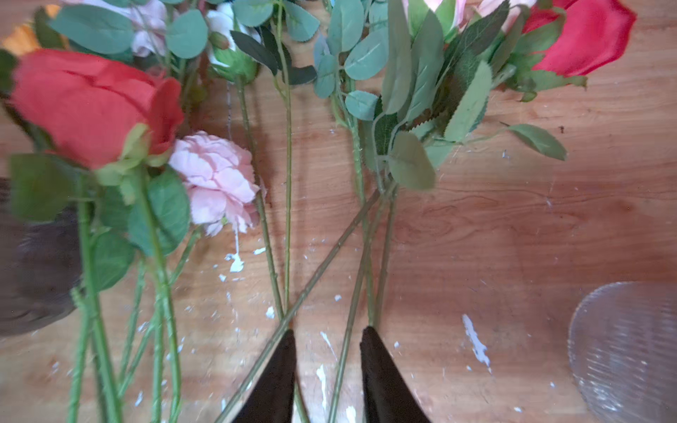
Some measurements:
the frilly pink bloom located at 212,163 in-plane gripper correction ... 0.075 m left, 0.040 m up
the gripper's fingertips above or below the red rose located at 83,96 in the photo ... Below
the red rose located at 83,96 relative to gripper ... 0.122 m left, 0.080 m up, 0.068 m forward
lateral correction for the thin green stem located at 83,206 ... Left
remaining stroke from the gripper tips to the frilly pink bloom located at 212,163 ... 0.087 m
